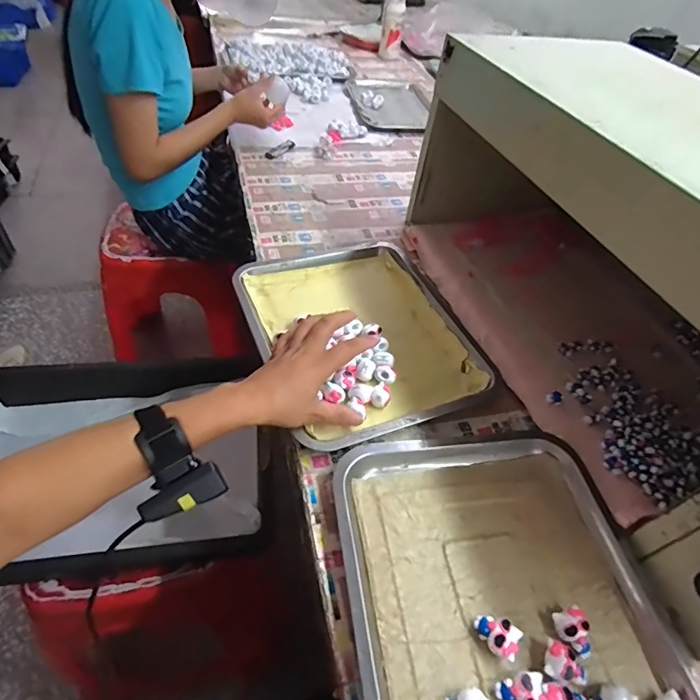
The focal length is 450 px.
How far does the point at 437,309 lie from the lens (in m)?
0.618

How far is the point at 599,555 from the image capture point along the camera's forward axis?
42.5 centimetres

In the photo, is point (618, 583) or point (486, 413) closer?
point (618, 583)

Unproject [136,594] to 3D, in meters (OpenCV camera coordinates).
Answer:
(-0.275, 0.315, 0.580)

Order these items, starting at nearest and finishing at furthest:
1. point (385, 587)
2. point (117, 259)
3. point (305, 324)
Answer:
point (385, 587)
point (305, 324)
point (117, 259)

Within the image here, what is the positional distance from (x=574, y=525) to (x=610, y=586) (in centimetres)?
5.6

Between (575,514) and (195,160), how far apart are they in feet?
3.189

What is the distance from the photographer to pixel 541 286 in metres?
0.692

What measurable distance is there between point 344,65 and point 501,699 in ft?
4.728

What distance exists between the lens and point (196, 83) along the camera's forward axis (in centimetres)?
103.6

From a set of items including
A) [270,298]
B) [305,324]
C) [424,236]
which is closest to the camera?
[305,324]

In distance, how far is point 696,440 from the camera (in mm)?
498

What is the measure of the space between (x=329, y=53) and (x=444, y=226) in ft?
2.952

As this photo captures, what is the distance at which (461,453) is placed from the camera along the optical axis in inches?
18.34

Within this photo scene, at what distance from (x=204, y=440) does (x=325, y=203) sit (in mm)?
541

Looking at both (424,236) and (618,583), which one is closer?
(618,583)

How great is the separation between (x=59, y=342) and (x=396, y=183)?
1.231 metres

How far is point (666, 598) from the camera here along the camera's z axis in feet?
1.295

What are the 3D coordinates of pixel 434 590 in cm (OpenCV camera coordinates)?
(7.4, 21.0, 39.2)

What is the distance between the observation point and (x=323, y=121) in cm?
104.8

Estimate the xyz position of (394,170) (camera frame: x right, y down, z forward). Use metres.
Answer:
(0.092, -0.368, 0.920)

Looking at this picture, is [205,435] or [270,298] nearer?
[205,435]

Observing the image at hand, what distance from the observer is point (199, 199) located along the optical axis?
97.4 cm
